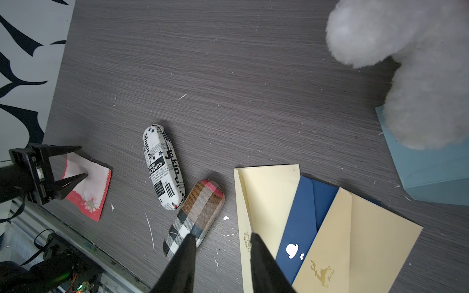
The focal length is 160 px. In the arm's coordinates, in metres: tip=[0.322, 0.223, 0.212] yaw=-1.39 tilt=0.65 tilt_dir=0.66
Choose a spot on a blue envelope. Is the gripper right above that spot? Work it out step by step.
Blue envelope: at (315, 194)
Going straight down, the gripper lands at: (265, 192)
Gap right in the picture ~ 0.075 m
Gap up in the picture ~ 0.000 m
Picture right, in the arm's axes = (cos(yaw), sin(yaw)) = (cos(-1.39), sin(-1.39)) = (0.180, -0.984)
Picture up, in the arm's axes = (-sin(yaw), cos(yaw)) = (0.984, 0.180)
Move = gap right * picture right + gap up * picture up = 0.075 * (0.180, -0.984) + 0.000 * (0.984, 0.180) = (0.013, -0.074) m
Target = tip + move = (0.322, 0.223) + (0.013, -0.074) = (0.335, 0.149) m
Length of the move = sqrt(0.013**2 + (-0.074)**2) = 0.075 m
Lined up (within 0.02 m)? 0.075 >= 0.02, so no
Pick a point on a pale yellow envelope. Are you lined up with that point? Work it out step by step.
Pale yellow envelope: at (365, 239)
Going straight down, the gripper lands at: (265, 192)
Gap right in the picture ~ 0.136 m
Gap up in the picture ~ -0.053 m
Picture right, in the arm's axes = (cos(yaw), sin(yaw)) = (cos(-1.39), sin(-1.39)) = (0.180, -0.984)
Picture up, in the arm's axes = (-sin(yaw), cos(yaw)) = (0.984, 0.180)
Move = gap right * picture right + gap up * picture up = 0.136 * (0.180, -0.984) + (-0.053) * (0.984, 0.180) = (-0.028, -0.143) m
Target = tip + move = (0.322, 0.223) + (-0.028, -0.143) = (0.294, 0.080) m
Length of the move = sqrt((-0.028)**2 + (-0.143)**2) = 0.146 m
Lined up (within 0.02 m)? 0.146 >= 0.02, so no
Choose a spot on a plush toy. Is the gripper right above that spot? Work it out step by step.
Plush toy: at (417, 31)
Going straight down, the gripper lands at: (265, 192)
Gap right in the picture ~ 0.149 m
Gap up in the picture ~ 0.154 m
Picture right, in the arm's axes = (cos(yaw), sin(yaw)) = (cos(-1.39), sin(-1.39)) = (0.180, -0.984)
Picture up, in the arm's axes = (-sin(yaw), cos(yaw)) = (0.984, 0.180)
Move = gap right * picture right + gap up * picture up = 0.149 * (0.180, -0.984) + 0.154 * (0.984, 0.180) = (0.178, -0.119) m
Target = tip + move = (0.322, 0.223) + (0.178, -0.119) = (0.500, 0.104) m
Length of the move = sqrt(0.178**2 + (-0.119)**2) = 0.214 m
Lined up (within 0.02 m)? 0.214 >= 0.02, so no
